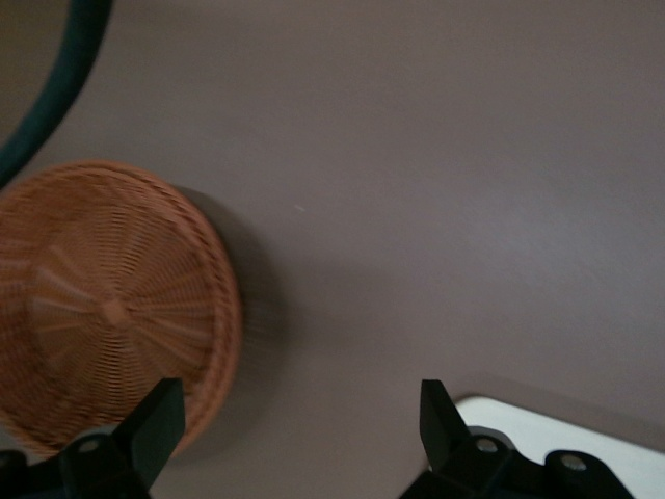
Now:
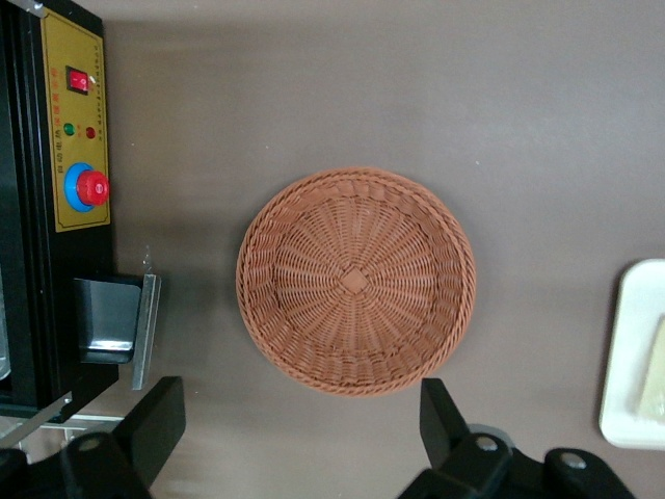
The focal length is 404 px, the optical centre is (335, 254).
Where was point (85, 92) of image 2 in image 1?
out of view
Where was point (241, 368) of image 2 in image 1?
out of view
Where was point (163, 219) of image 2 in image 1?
out of view
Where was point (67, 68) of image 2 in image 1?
out of view
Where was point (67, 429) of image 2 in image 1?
out of view
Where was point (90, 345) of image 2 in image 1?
out of view
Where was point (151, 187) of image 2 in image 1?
out of view
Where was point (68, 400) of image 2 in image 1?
out of view
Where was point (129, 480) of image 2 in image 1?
on the gripper
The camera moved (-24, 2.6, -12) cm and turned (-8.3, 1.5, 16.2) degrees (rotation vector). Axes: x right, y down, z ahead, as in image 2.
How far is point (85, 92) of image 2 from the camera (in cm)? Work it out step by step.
Same point in image 1: out of view, so can't triangulate
Depth ≈ 46.6 cm
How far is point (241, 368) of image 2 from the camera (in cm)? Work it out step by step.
Same point in image 1: out of view, so can't triangulate
Depth ≈ 59.1 cm
